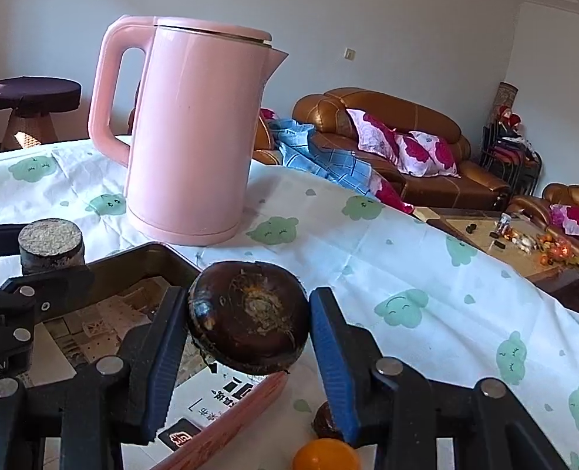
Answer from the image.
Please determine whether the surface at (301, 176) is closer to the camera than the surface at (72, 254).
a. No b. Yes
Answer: a.
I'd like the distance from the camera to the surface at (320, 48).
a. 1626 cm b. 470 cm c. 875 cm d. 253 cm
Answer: d.
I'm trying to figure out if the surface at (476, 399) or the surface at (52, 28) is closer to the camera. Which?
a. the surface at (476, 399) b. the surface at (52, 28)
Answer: a.
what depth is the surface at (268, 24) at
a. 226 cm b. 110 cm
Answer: a.
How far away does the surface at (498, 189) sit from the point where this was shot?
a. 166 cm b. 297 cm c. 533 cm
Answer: b.
